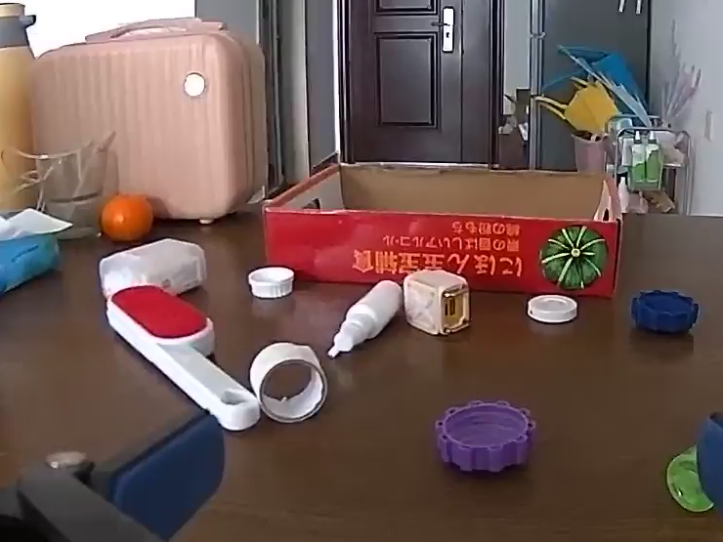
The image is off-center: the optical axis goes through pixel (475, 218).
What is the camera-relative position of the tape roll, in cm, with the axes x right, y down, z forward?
-10.2, 10.0, 43.8

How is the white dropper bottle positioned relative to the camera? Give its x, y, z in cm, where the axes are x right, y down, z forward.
-6.7, 4.9, 54.9

